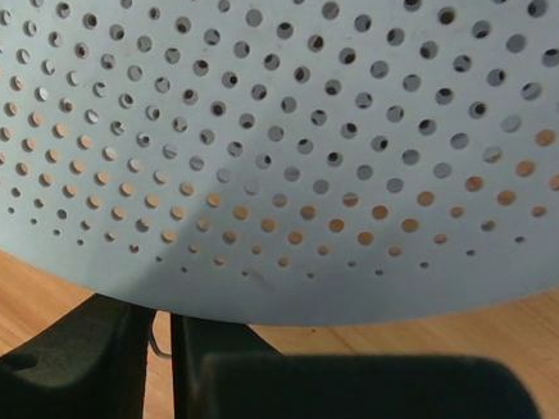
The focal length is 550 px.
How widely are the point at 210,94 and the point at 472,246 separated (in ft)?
0.141

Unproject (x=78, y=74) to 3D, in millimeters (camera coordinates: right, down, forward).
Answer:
(-30, -20, 78)

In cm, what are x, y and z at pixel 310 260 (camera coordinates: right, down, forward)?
(0.4, 0.8, 8.7)

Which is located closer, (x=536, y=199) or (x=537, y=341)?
(x=536, y=199)

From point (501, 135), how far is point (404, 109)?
0.042 feet

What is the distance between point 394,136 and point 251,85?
0.021 meters

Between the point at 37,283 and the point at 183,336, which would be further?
the point at 37,283

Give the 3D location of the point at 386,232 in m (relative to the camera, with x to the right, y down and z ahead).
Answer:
(0.015, 0.003, 0.084)

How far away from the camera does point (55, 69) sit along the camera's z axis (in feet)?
0.251

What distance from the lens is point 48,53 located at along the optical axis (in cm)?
7.6

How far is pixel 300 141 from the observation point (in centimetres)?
8.0

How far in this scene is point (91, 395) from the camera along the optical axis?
2.25 inches

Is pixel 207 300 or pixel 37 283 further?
pixel 37 283

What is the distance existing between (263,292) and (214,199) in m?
0.018

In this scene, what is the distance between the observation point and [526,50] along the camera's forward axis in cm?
7.3

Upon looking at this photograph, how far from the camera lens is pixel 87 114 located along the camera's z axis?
80 mm

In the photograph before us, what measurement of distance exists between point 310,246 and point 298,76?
0.084ft

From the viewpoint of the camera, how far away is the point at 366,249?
85 millimetres

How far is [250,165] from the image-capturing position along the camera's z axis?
8.1 centimetres

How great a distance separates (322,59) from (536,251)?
40mm

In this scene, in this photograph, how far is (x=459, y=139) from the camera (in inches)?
3.12
